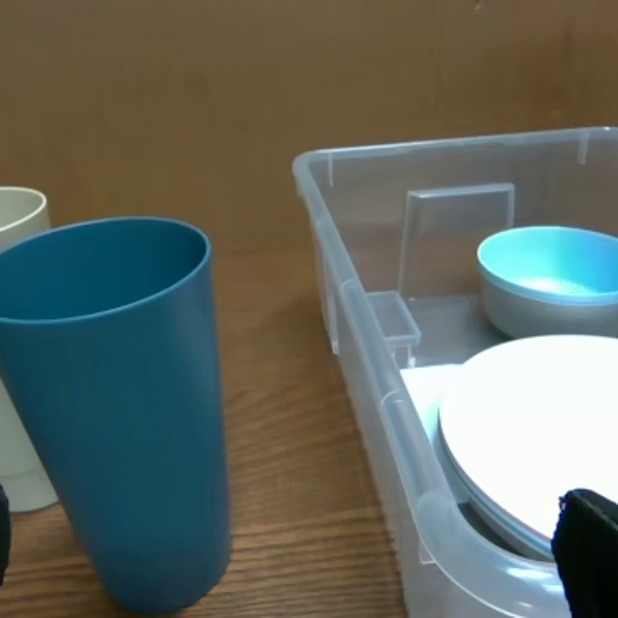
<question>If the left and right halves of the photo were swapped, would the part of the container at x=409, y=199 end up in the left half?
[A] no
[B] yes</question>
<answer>[B] yes</answer>
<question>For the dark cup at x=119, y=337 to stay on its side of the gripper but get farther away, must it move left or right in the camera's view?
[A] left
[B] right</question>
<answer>[A] left</answer>
